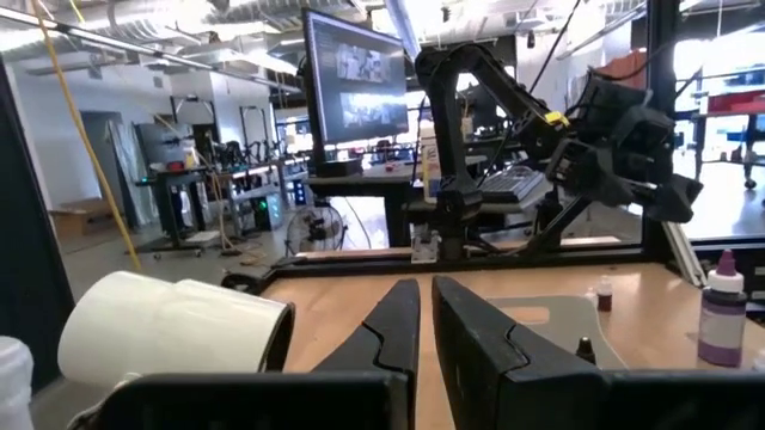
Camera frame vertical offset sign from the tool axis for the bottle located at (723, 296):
down
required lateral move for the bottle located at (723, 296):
right
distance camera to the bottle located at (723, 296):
38.7 cm
